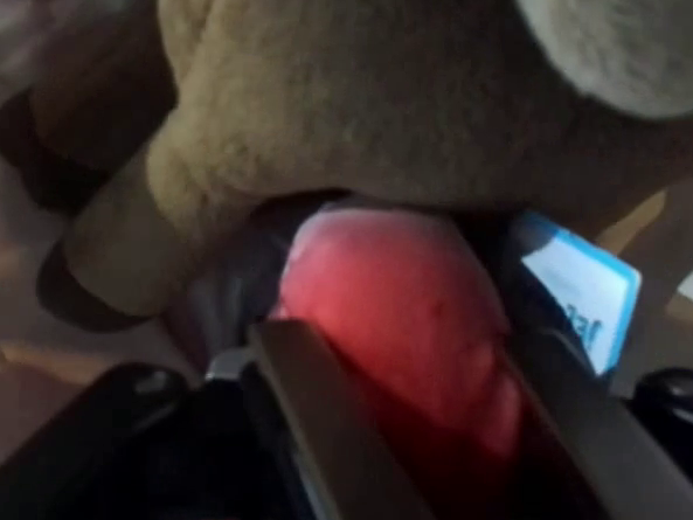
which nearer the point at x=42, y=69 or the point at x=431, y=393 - the point at x=431, y=393
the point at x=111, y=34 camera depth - 0.18 m
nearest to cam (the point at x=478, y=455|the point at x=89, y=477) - the point at x=89, y=477
